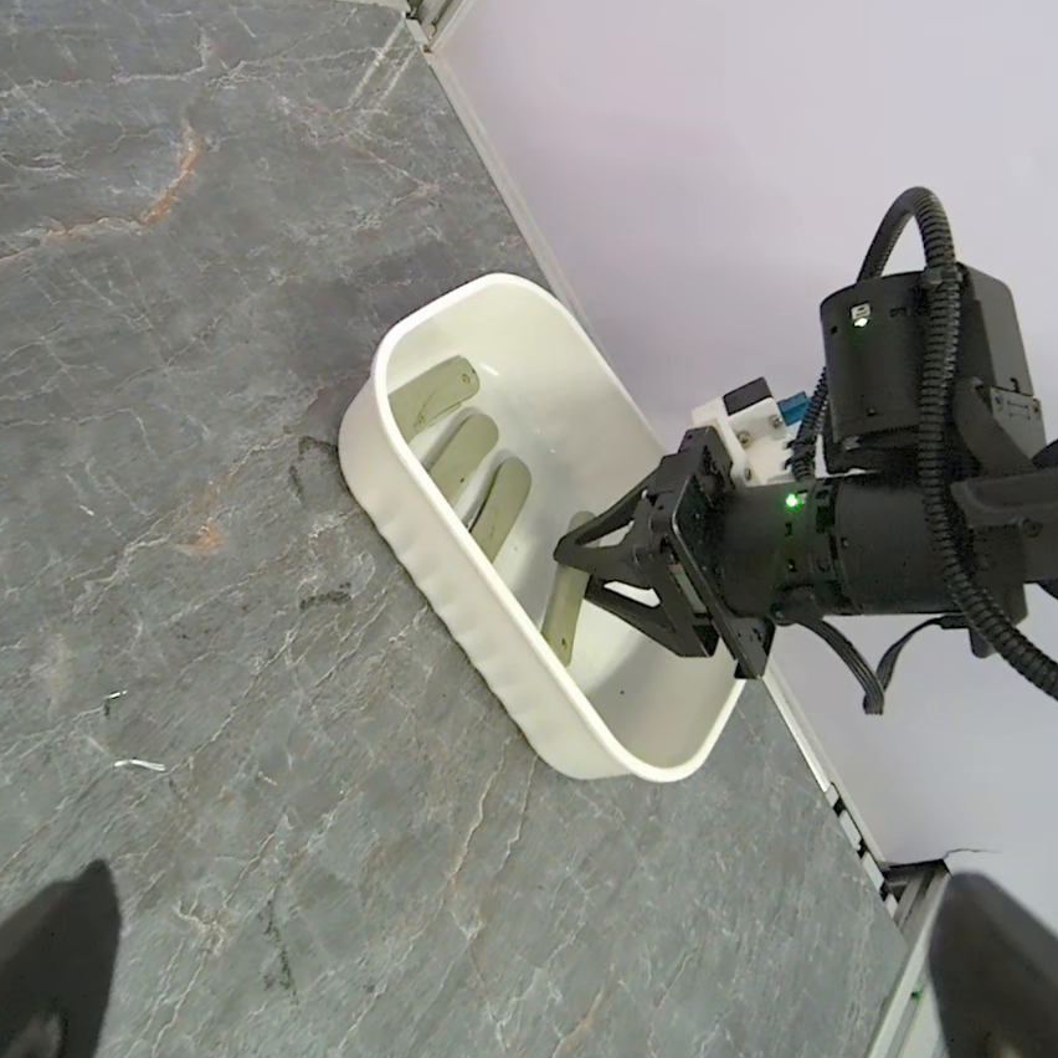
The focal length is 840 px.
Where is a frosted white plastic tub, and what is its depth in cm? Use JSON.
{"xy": [548, 374], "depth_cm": 48.9}
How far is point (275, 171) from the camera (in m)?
0.480
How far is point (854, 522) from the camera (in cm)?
30.4
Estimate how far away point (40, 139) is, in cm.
39.7
